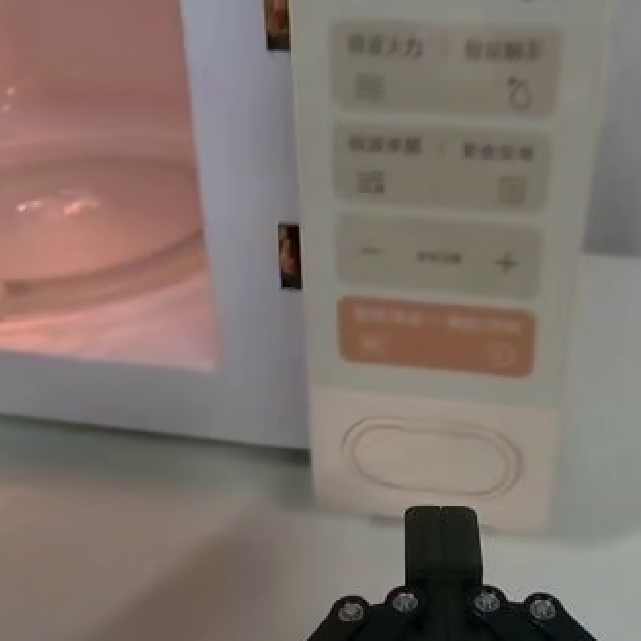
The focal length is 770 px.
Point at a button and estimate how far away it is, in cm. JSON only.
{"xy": [491, 260], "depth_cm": 21.5}
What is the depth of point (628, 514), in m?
0.286
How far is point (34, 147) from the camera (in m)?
0.496
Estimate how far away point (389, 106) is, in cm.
20.0
